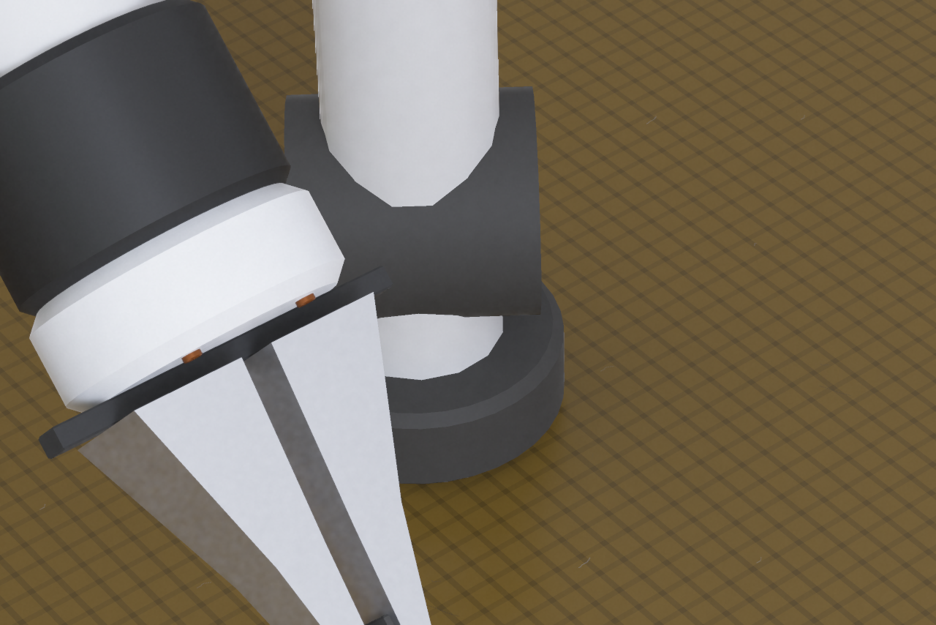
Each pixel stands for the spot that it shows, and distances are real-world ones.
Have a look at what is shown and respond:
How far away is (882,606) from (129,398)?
0.478 m

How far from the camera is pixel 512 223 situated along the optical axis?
49.12 inches

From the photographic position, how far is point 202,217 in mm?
831

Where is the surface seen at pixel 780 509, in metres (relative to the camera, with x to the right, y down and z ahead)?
(0.114, 0.072, 1.294)

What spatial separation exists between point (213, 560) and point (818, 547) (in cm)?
46.2

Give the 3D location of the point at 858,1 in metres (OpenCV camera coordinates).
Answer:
(0.169, -0.134, 1.534)

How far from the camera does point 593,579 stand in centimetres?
126.9

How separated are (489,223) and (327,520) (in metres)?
0.397

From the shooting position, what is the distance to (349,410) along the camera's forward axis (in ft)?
2.809

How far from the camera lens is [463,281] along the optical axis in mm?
1259

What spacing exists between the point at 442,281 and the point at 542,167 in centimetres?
20.3

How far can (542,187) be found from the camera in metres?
1.441

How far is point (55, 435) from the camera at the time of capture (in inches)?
32.75

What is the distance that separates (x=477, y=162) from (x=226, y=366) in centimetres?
41.7

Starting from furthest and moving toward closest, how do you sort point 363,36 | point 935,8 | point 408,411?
point 935,8 > point 408,411 > point 363,36

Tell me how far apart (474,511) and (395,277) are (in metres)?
0.098

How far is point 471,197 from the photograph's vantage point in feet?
4.092

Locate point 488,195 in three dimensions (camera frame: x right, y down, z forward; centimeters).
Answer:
(0.7, -4.1, 124.7)

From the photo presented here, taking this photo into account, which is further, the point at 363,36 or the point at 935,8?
the point at 935,8

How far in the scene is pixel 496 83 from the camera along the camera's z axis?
1.247 m

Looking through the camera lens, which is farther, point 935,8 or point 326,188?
point 935,8

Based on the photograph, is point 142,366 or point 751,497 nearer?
point 142,366

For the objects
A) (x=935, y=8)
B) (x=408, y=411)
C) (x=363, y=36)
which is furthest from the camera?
(x=935, y=8)
